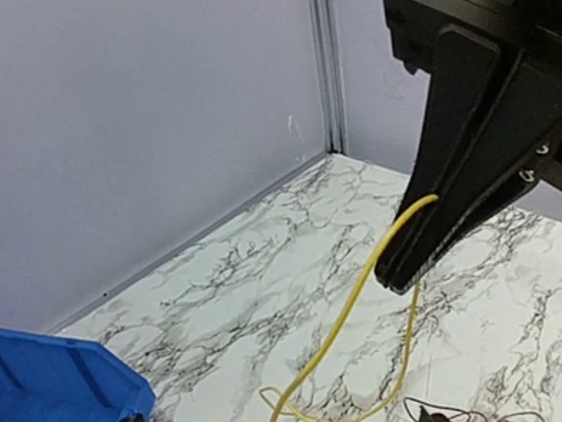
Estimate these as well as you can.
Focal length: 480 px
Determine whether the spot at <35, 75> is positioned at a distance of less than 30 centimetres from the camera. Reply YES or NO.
NO

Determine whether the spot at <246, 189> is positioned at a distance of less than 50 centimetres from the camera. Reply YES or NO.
NO

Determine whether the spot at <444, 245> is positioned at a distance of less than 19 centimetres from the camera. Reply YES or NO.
YES

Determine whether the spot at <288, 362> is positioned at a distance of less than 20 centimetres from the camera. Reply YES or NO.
NO

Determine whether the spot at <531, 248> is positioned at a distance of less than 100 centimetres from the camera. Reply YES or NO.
YES

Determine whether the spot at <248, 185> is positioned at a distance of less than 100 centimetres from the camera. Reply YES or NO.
YES

